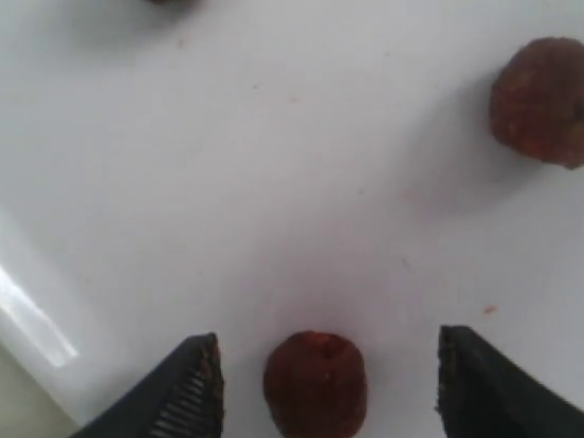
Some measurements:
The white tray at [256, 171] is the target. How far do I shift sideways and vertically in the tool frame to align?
left 1.7 cm, up 4.1 cm
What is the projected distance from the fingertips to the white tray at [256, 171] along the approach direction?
2.3 cm
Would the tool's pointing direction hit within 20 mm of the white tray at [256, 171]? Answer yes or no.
no
